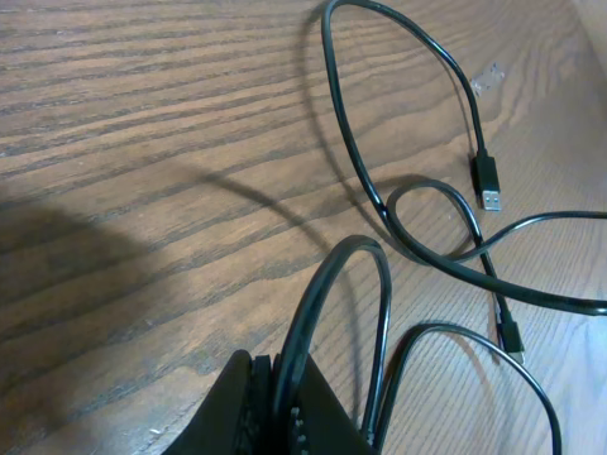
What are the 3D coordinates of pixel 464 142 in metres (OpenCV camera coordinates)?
(0.115, -0.061, 0.303)

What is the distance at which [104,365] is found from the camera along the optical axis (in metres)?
0.112

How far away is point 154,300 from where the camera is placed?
0.416 feet

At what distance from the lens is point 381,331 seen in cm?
19.0

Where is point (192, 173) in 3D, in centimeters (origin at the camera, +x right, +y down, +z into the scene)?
(-4.1, -2.0, 14.8)

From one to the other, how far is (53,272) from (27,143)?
0.039 m

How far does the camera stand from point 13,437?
95 millimetres

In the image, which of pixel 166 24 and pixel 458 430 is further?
pixel 458 430

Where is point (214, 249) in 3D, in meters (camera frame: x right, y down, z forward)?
(-0.032, 0.008, 0.146)

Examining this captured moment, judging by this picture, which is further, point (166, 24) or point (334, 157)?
point (334, 157)

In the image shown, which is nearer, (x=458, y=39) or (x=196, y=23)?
(x=196, y=23)

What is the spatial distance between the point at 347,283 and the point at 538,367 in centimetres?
18.8

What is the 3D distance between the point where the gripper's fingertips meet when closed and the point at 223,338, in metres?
0.049

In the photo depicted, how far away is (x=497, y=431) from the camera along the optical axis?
0.779 ft

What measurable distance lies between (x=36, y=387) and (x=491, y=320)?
248mm

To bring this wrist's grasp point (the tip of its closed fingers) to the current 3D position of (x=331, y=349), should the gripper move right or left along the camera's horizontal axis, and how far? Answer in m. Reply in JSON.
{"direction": "right", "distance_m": 0.020}

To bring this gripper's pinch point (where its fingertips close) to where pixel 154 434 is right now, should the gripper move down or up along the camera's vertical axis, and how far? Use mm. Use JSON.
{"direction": "down", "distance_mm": 27}

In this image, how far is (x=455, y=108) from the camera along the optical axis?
309 mm

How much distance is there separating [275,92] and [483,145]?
0.184m

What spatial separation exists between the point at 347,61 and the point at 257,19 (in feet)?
0.199

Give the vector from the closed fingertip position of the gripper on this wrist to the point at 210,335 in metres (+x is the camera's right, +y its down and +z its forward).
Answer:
(-0.023, 0.003, 0.042)

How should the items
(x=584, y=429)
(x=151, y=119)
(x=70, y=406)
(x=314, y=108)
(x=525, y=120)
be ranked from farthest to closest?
(x=525, y=120), (x=584, y=429), (x=314, y=108), (x=151, y=119), (x=70, y=406)

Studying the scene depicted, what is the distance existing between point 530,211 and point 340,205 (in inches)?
9.08

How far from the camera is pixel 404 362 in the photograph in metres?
0.196

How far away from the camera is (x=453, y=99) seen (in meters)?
0.309

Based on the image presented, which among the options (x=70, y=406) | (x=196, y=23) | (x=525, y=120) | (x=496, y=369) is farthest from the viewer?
(x=525, y=120)

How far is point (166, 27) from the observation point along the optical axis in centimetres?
15.6
